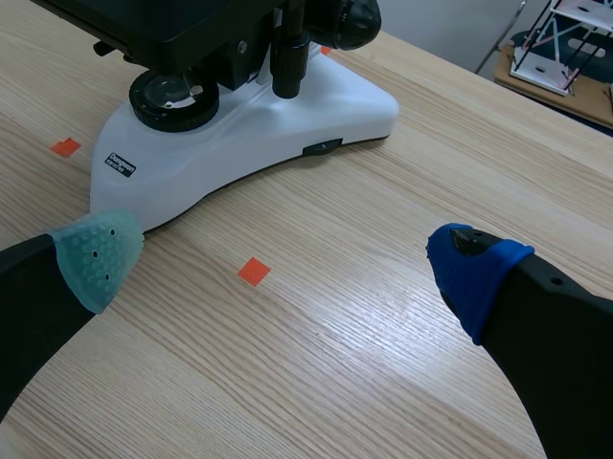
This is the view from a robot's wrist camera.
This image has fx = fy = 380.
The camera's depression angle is 59°.
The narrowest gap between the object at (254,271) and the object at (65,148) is 19.5 centimetres.
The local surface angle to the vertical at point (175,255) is 90°.
